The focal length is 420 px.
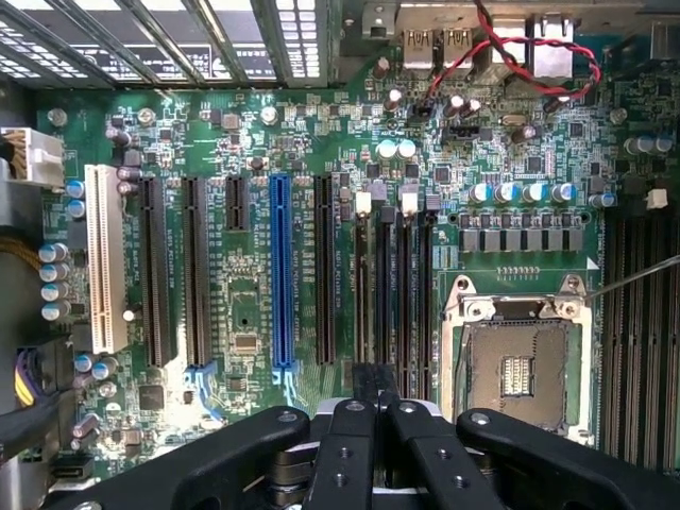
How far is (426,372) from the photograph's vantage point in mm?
209

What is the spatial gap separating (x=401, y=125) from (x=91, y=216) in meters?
0.150

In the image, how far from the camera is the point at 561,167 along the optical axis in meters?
0.207

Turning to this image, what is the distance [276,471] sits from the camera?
0.098m

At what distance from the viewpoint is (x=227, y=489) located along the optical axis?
0.087 metres

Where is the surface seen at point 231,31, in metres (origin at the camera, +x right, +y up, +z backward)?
(-0.039, 0.083, -0.150)

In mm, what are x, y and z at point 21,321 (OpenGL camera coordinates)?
(-148, -29, -193)

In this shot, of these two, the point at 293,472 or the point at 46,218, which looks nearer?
the point at 293,472

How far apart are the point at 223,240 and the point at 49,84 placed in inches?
4.22

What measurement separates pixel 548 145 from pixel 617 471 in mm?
168

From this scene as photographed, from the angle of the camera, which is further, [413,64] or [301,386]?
[301,386]

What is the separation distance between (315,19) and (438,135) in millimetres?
89

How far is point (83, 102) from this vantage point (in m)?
0.199

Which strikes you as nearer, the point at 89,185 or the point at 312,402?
the point at 89,185

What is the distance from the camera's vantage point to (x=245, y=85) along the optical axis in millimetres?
201

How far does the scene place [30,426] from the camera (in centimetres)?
14.7

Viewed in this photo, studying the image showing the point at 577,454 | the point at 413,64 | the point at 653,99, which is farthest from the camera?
the point at 653,99

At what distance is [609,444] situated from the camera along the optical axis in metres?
0.215

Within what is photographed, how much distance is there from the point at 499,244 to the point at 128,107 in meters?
0.192

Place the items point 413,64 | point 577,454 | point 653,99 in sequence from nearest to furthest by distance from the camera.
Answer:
point 577,454, point 413,64, point 653,99

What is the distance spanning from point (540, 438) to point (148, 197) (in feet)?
0.595

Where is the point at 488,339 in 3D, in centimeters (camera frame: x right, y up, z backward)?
(7.5, -4.0, -20.9)

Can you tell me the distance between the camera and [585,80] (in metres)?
0.204
